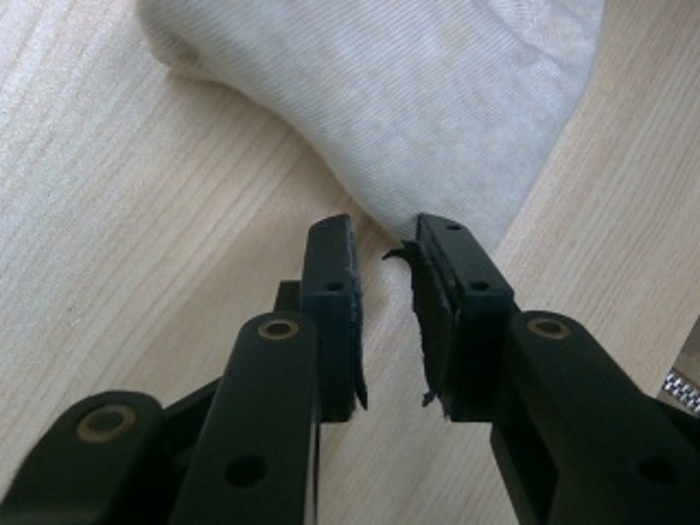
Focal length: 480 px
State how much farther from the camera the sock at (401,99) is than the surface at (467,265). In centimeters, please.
About 2.3 cm
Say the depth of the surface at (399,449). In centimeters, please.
About 12.4 cm
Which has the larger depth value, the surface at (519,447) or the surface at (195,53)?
The surface at (195,53)
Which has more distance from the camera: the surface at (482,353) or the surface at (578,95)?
The surface at (578,95)
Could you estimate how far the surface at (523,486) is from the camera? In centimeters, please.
About 6.9 cm
